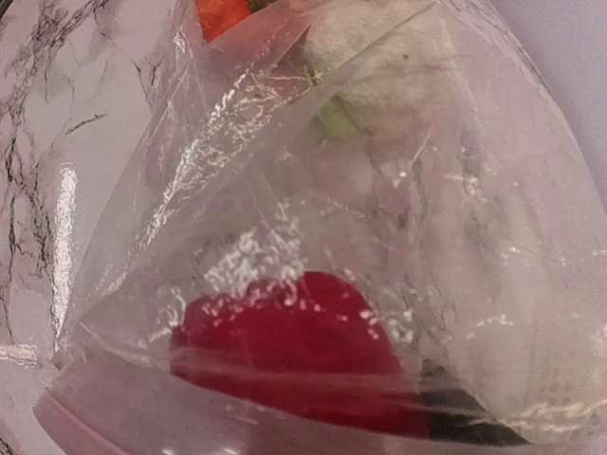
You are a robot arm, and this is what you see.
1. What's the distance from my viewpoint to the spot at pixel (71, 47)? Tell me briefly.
It's roughly 0.173m from the lens.
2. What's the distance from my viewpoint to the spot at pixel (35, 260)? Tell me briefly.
It's roughly 0.128m from the lens.
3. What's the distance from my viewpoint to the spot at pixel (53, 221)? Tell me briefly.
It's roughly 0.137m from the lens.
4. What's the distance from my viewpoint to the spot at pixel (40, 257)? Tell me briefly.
It's roughly 0.129m from the lens.
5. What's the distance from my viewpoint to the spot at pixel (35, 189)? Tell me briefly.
It's roughly 0.138m from the lens.
